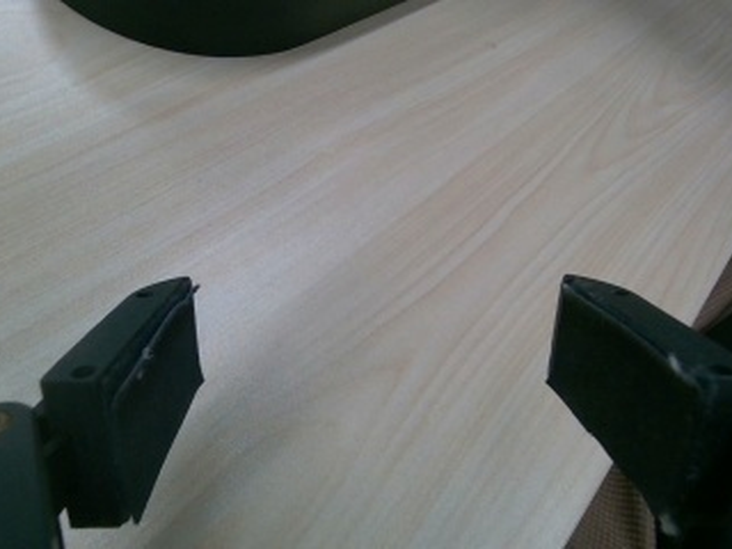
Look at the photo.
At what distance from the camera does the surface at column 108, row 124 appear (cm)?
16.5
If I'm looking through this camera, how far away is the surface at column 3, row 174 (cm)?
14.5
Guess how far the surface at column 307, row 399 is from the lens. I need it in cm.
14.5
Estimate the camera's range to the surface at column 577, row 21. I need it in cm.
29.6
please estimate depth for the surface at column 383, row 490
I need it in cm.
14.1
